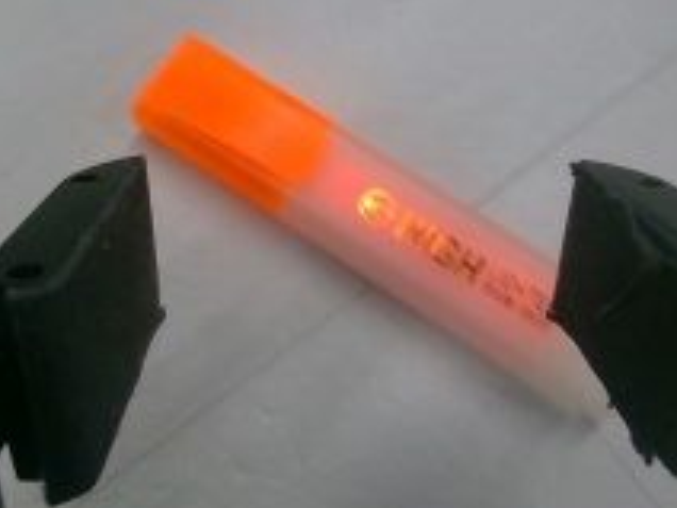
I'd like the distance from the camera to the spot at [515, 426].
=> 15.1 cm.
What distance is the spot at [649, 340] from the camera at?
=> 9.0 cm.
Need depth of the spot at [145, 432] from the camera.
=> 14.3 cm.
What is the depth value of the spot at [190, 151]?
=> 15.0 cm.
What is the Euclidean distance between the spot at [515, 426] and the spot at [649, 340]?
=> 6.6 cm.
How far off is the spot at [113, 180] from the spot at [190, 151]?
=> 5.1 cm.
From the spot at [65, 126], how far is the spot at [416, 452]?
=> 10.6 cm.
